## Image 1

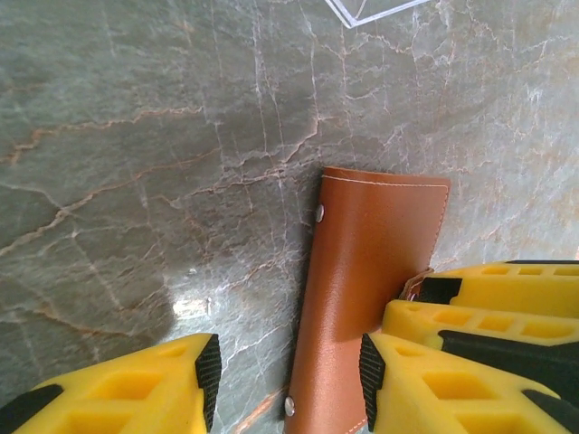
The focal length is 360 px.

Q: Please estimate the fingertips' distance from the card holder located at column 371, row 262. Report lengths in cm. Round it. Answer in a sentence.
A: The separation between the fingertips and the card holder located at column 371, row 262 measures 5 cm.
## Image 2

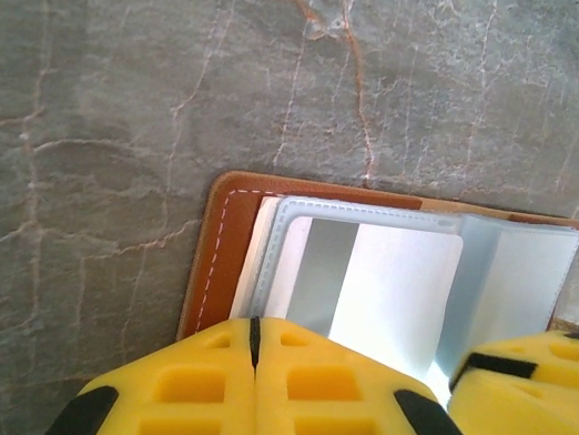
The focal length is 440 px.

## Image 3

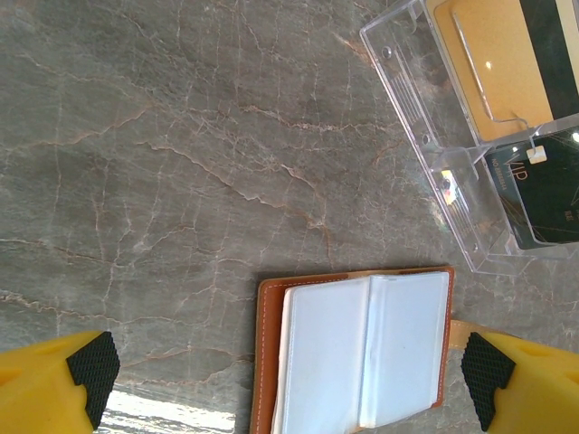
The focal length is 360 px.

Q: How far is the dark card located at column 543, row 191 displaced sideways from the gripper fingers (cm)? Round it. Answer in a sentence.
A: The TCP must translate sideways to align with the dark card located at column 543, row 191, by 16 cm to the right.
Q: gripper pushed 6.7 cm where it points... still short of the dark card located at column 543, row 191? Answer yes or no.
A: yes
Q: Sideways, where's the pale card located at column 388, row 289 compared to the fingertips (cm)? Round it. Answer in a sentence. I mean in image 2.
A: Measured sideways from the fingers, the position of the pale card located at column 388, row 289 is 3 cm to the right.
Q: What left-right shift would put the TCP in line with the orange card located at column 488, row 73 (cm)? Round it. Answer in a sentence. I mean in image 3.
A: I need to move sideways to line up with the orange card located at column 488, row 73, and the move is 11 cm to the right.
